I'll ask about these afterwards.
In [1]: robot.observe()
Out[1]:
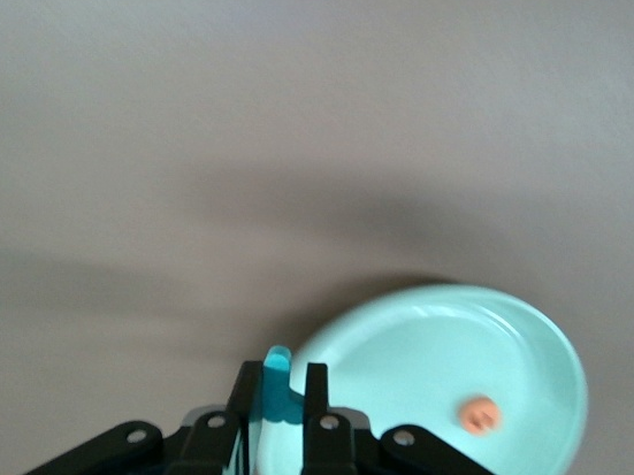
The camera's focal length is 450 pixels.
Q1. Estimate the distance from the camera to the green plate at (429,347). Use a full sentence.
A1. The camera is separated from the green plate at (429,347) by 269 mm.

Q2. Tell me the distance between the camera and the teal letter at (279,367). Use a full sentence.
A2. The camera is separated from the teal letter at (279,367) by 155 mm.

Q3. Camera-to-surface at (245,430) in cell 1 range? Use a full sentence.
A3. The surface at (245,430) in cell 1 is at a depth of 127 mm.

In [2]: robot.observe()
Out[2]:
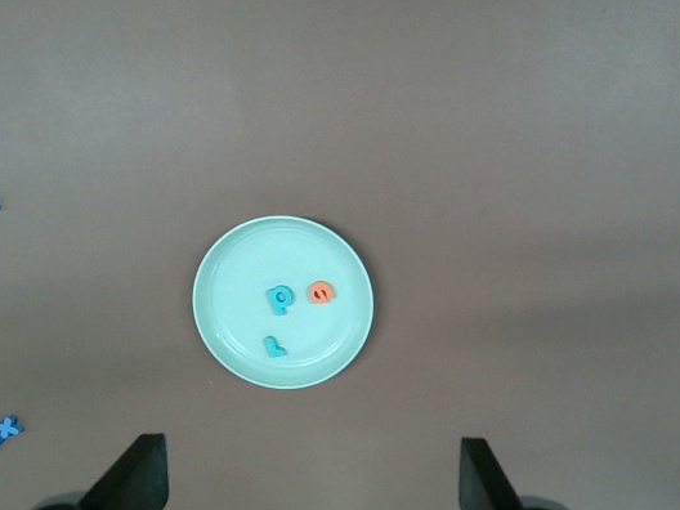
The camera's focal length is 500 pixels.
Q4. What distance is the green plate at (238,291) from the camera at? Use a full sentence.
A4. In this image, the depth of the green plate at (238,291) is roughly 568 mm.

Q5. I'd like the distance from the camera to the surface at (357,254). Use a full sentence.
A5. Along the camera's viewing axis, the surface at (357,254) is 557 mm out.

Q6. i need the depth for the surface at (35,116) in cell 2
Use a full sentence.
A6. From the lens, the surface at (35,116) in cell 2 is about 543 mm away.

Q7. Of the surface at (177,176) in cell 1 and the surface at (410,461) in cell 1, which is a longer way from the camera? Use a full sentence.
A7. Comparing the surface at (177,176) in cell 1 with the surface at (410,461) in cell 1, the object at greater depth is the surface at (177,176) in cell 1.

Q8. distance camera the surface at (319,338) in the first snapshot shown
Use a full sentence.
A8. Relative to the camera, the surface at (319,338) in the first snapshot shown sits at a depth of 247 mm.

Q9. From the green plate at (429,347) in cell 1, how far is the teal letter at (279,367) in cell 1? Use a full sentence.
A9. As the crow flies, the green plate at (429,347) in cell 1 to the teal letter at (279,367) in cell 1 is 142 mm.

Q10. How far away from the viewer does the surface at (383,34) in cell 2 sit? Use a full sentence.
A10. From the lens, the surface at (383,34) in cell 2 is about 509 mm away.

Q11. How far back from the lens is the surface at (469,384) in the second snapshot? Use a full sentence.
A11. The depth at the surface at (469,384) in the second snapshot is 584 mm.

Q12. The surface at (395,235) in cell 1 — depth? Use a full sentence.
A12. The surface at (395,235) in cell 1 sits 248 mm from the camera.

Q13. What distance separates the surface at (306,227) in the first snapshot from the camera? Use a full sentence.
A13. Measured from the camera, the surface at (306,227) in the first snapshot is 240 mm away.

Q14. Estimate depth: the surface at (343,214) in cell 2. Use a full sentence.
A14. The distance from the camera to the surface at (343,214) in cell 2 comes out to 549 mm.

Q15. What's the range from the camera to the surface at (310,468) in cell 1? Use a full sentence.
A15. The depth of the surface at (310,468) in cell 1 is 94 mm.

